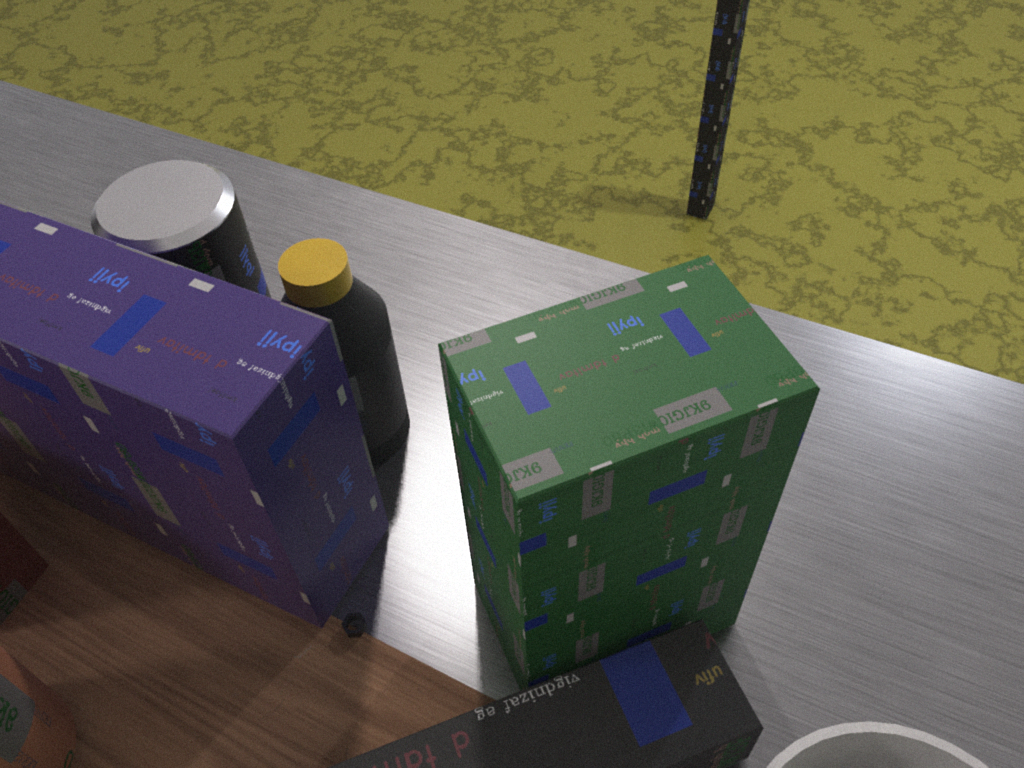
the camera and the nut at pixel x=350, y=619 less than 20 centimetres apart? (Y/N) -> N
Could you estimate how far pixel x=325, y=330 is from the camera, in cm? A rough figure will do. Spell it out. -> thirty-two centimetres
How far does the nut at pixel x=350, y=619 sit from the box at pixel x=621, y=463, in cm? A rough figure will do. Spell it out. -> twenty centimetres
